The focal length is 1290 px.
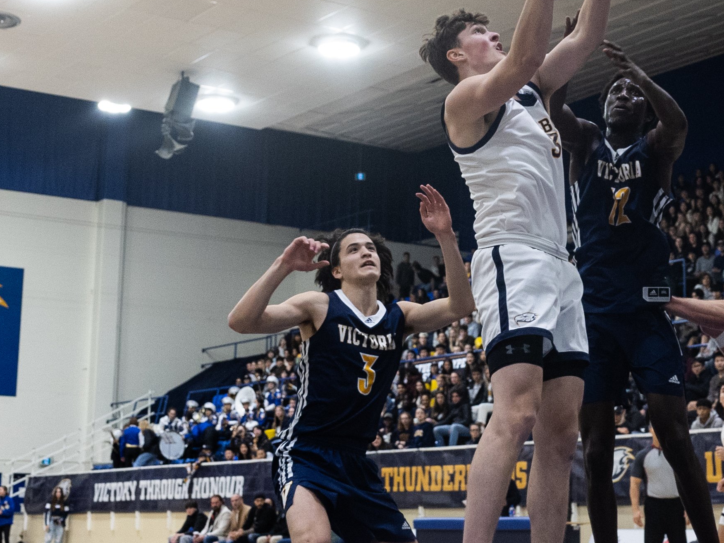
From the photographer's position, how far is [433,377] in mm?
21530

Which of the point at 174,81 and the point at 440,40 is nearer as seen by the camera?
the point at 440,40

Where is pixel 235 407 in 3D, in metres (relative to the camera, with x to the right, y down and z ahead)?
(-2.46, 2.66, 24.87)

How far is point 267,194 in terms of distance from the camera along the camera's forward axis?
102 feet

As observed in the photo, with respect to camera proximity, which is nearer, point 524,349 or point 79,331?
point 524,349

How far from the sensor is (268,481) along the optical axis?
20309mm

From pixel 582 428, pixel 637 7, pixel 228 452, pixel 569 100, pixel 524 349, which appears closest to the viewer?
pixel 524 349

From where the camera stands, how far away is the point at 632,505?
14.8m

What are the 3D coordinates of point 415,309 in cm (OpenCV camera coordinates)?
(23, 17, 553)

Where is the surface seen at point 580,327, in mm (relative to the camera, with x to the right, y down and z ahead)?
(781, 201, 4593)

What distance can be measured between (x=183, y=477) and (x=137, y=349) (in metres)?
7.18

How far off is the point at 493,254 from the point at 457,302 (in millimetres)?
730

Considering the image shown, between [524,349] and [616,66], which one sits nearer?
[524,349]

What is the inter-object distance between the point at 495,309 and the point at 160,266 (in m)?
26.1

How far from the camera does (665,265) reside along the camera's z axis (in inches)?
207

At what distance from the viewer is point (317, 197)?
31100mm

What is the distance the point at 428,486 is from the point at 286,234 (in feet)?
46.7

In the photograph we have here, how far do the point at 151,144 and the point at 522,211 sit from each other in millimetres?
26297

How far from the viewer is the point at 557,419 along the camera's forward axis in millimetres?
4510

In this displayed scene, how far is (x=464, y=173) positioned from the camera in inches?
181

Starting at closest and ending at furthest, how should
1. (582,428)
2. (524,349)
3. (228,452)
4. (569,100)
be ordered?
(524,349), (582,428), (228,452), (569,100)

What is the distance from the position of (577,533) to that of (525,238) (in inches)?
428

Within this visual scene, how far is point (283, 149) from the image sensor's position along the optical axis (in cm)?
3086
